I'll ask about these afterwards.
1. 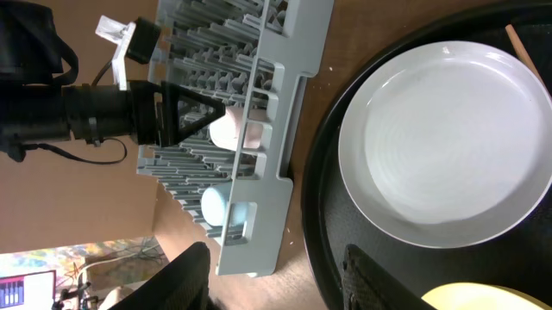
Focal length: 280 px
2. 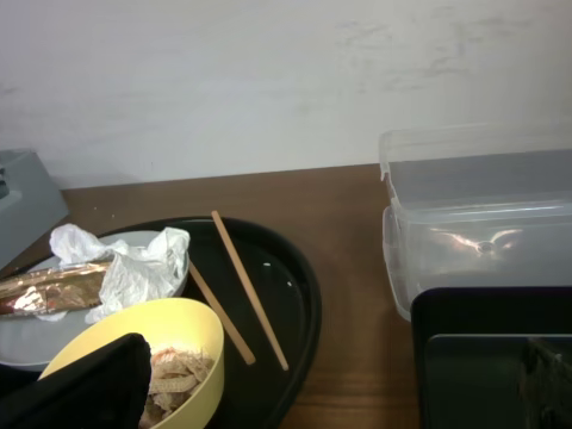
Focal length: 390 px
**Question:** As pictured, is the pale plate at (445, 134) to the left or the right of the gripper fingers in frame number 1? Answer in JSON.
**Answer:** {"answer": "right"}

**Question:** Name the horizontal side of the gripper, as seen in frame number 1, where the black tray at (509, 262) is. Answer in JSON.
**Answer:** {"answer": "right"}

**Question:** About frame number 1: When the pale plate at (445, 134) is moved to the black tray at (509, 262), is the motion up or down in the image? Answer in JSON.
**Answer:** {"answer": "down"}

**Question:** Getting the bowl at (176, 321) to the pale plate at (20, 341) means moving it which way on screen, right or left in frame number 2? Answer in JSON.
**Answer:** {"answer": "left"}

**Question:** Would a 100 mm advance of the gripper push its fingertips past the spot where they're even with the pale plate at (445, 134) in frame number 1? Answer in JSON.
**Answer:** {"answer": false}

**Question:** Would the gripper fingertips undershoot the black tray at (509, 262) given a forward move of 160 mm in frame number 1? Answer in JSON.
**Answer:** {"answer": false}

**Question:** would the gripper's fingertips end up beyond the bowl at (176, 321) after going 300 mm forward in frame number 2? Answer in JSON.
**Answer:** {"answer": true}

